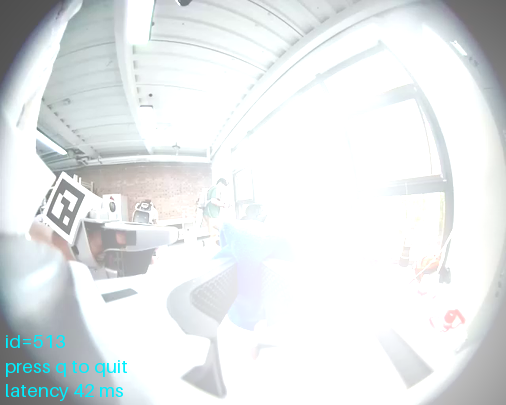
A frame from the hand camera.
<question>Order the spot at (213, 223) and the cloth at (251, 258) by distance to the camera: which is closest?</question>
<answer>cloth at (251, 258)</answer>
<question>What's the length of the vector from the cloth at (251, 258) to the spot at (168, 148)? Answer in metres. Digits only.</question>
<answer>4.16</answer>
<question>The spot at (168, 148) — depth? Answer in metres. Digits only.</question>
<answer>3.00</answer>
